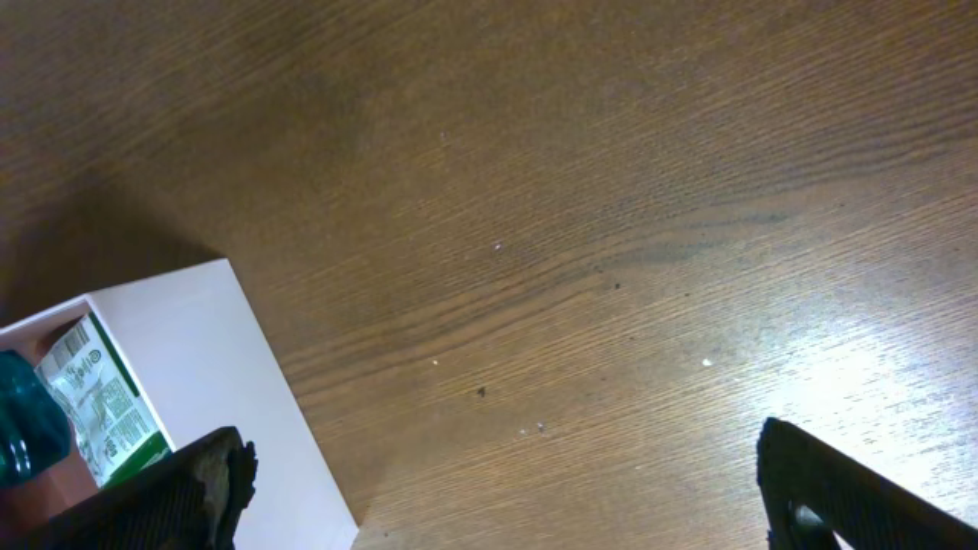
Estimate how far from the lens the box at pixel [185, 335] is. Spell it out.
two hundred thirty-three millimetres

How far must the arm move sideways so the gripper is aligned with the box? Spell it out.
one hundred forty-two millimetres left

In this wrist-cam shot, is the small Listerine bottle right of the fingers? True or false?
false

